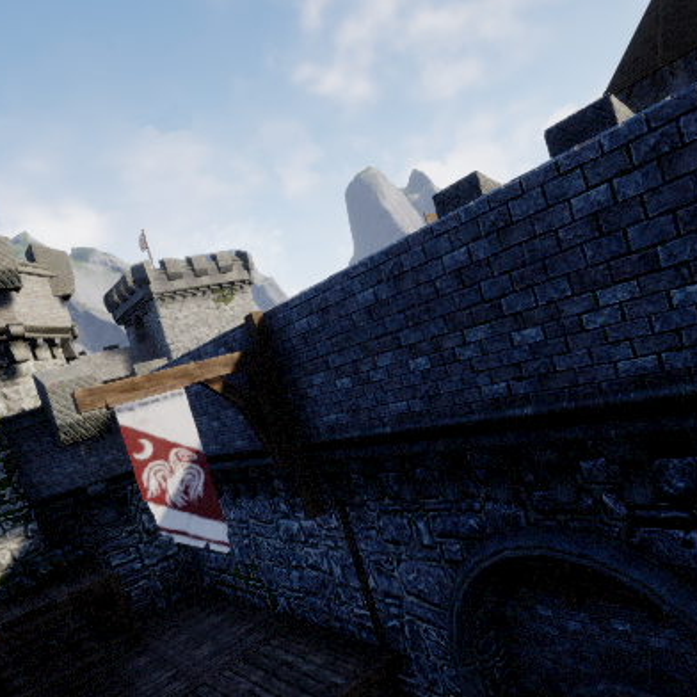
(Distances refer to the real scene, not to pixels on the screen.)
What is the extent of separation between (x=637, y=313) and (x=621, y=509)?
253 cm

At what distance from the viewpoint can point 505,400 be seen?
6.80 metres

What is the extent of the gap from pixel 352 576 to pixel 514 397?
650cm

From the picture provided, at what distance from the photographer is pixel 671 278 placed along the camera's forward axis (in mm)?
4985

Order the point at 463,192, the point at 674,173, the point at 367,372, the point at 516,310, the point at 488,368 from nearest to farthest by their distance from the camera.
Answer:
the point at 674,173
the point at 516,310
the point at 488,368
the point at 367,372
the point at 463,192

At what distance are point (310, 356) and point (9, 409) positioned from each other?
1668 cm

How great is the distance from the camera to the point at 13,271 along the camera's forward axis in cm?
2192

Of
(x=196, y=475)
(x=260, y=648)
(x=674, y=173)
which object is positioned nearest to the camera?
(x=674, y=173)

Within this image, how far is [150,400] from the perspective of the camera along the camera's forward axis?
9.33 m

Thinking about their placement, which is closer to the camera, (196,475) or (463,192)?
(196,475)

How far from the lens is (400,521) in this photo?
9.80 meters

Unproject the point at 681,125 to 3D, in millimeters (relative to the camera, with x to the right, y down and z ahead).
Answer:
(2865, -1903, 4678)

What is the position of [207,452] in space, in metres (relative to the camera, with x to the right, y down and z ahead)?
(-3.44, 2.63, 14.49)

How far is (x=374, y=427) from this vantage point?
9006 millimetres

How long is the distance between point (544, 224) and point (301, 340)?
17.2 feet

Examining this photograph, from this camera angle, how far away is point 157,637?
15681 millimetres

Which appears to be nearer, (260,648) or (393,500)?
(393,500)

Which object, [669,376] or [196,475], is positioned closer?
[669,376]

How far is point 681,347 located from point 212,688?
11460mm

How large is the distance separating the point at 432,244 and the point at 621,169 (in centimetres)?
255

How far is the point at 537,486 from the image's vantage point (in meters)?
7.29

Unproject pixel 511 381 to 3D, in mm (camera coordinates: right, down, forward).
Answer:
(1980, 408, 6675)

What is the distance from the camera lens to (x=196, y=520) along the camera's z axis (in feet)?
30.6
